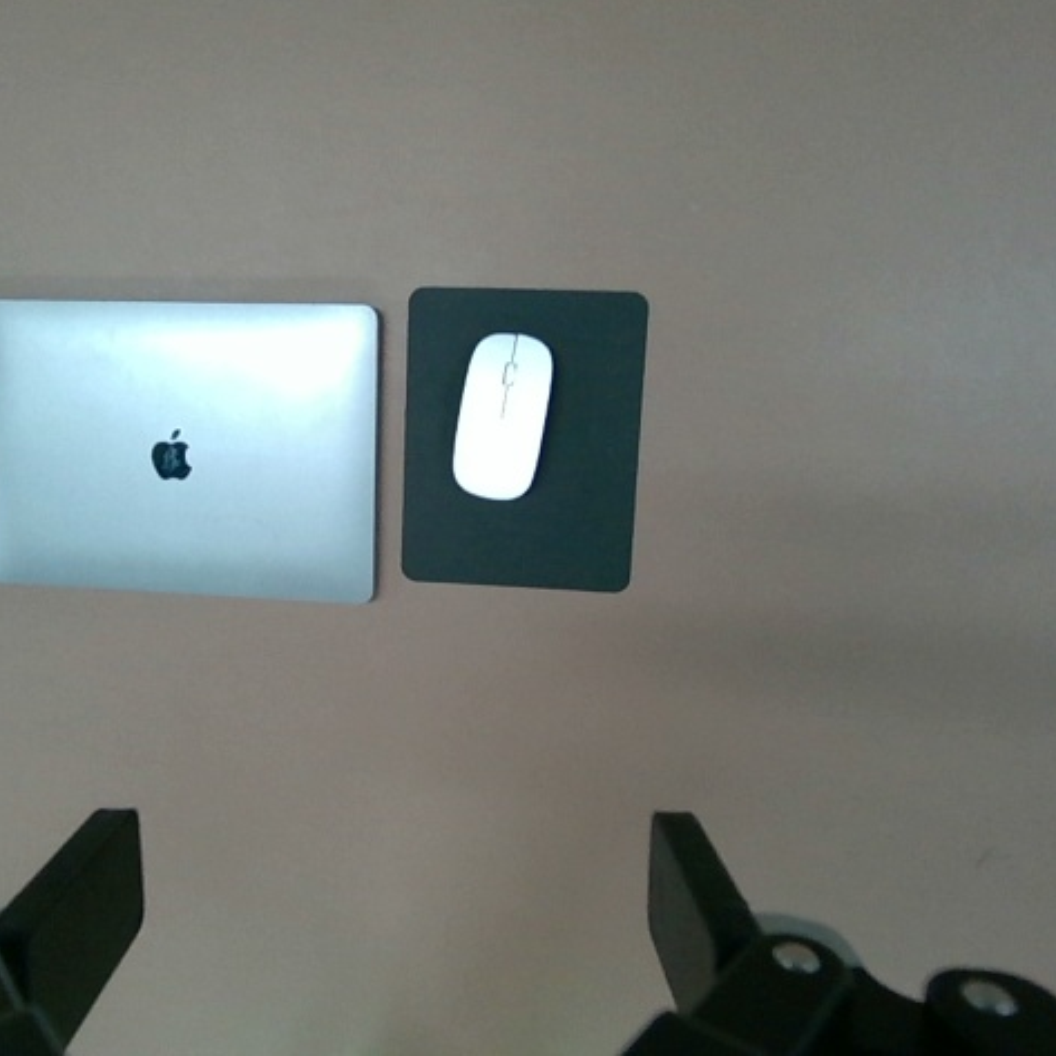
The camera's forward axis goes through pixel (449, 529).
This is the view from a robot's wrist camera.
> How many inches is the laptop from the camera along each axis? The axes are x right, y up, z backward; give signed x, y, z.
-7.8, 2.4, -24.8
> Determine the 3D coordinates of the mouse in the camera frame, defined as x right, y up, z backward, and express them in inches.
1.6, 4.2, -23.2
